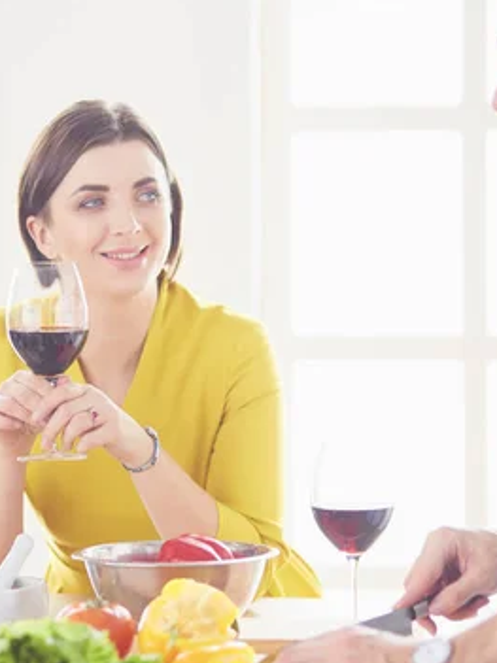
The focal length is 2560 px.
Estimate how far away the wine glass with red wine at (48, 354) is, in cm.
291.2
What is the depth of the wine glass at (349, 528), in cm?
289.3
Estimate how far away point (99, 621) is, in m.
2.63
